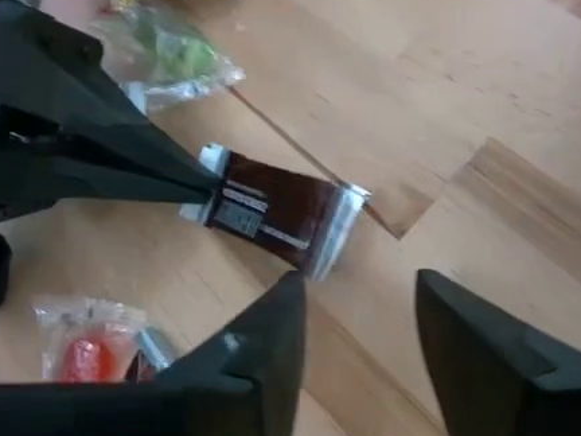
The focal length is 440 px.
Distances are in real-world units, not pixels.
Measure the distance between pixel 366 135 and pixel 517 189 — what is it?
0.05 m

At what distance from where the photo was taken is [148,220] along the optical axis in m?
0.18

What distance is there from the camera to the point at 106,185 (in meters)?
0.16

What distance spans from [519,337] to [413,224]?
71 mm

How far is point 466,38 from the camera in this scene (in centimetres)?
13.9

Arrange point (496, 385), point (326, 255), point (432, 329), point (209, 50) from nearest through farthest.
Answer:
point (496, 385)
point (432, 329)
point (326, 255)
point (209, 50)

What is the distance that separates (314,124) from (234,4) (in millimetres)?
69

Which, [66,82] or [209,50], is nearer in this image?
[66,82]

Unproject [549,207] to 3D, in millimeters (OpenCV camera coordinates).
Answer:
(75, -3, 120)

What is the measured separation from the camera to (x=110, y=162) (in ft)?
0.53

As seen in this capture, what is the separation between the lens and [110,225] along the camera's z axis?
0.19 metres

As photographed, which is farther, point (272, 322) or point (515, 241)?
point (515, 241)

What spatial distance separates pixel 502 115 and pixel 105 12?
7.49 inches

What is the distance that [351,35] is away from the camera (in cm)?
15.8

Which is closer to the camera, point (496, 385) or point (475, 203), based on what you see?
point (496, 385)

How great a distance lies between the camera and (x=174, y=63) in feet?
0.63

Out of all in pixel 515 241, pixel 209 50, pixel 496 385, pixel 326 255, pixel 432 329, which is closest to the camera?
pixel 496 385

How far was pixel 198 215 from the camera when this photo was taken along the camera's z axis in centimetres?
17.0

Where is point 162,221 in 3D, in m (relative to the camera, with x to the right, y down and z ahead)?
(-0.051, 0.001, 0.181)

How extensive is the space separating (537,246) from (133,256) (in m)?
0.15

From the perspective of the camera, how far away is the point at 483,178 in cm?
13.0

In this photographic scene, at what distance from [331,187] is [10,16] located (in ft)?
0.36

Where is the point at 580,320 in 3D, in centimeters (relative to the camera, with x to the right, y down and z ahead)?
(7.9, 2.8, 11.2)
